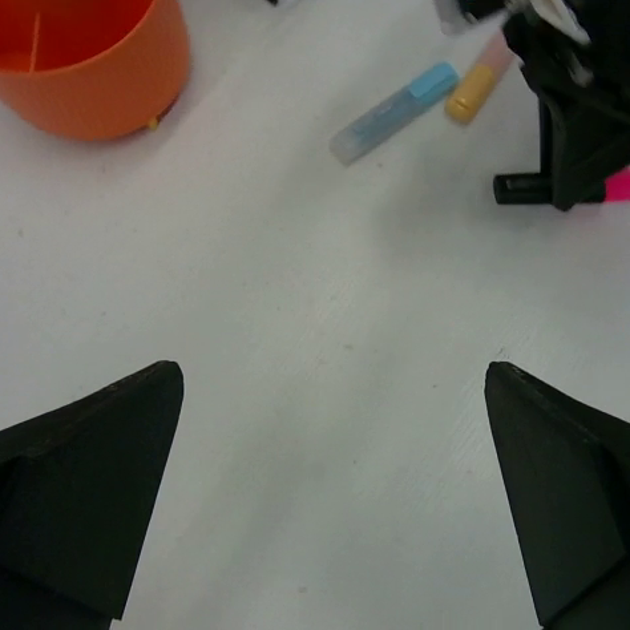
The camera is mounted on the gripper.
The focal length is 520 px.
Does going left move the gripper away from the light blue marker at pixel <429, 88>?
Yes.
Which way, right or left, must a person slide the yellow marker at pixel <468, 99> in this image to put it in line with the gripper?
Left.
Can you tell me whether moving the gripper 80 centimetres forward would bring its fingertips beyond the yellow marker at pixel <468, 99>?
Yes.
